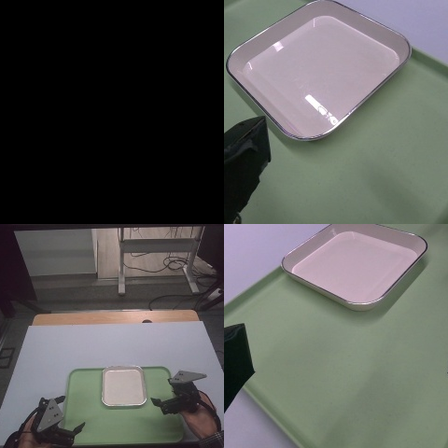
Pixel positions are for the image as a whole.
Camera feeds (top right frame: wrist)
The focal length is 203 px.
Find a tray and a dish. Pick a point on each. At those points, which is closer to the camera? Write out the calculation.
Tray: at (392, 140), depth ≈ 16.8 cm
Dish: at (317, 65), depth ≈ 21.8 cm
Comparison: 16.8 < 21.8
Closer to the camera: tray
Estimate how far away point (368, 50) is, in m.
0.224
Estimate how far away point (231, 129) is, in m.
0.079
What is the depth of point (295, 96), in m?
0.200
